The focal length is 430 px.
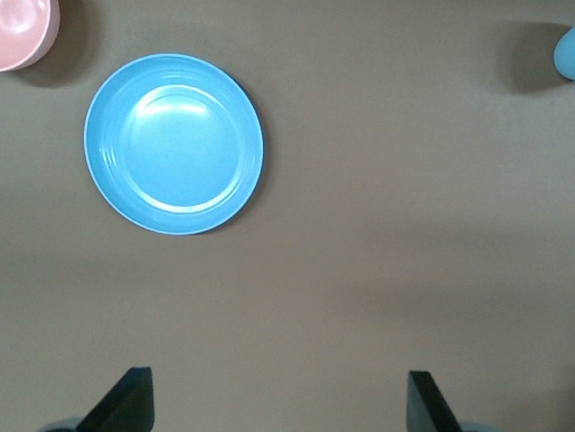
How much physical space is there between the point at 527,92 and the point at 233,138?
0.34 m

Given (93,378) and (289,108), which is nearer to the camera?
(289,108)

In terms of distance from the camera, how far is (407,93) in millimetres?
489

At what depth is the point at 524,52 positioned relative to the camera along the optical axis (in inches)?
18.67

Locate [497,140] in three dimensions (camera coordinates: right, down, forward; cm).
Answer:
(24.6, -8.9, 49.3)

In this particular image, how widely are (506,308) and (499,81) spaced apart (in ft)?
0.91

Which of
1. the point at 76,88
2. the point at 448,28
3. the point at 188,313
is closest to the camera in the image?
the point at 448,28

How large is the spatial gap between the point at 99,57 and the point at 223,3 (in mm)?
152

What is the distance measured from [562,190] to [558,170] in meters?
0.03

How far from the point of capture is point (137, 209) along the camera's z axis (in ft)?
1.69

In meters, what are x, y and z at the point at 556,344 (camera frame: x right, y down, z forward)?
(0.350, 0.167, 0.537)

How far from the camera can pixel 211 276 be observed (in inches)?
21.33

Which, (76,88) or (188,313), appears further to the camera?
(188,313)

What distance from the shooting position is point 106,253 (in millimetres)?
543

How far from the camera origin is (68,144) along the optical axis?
52.0cm

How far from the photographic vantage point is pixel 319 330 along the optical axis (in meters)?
0.55

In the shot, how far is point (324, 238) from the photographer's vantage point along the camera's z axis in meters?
0.53

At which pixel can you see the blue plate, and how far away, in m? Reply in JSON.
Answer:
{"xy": [172, 143], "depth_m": 0.508}
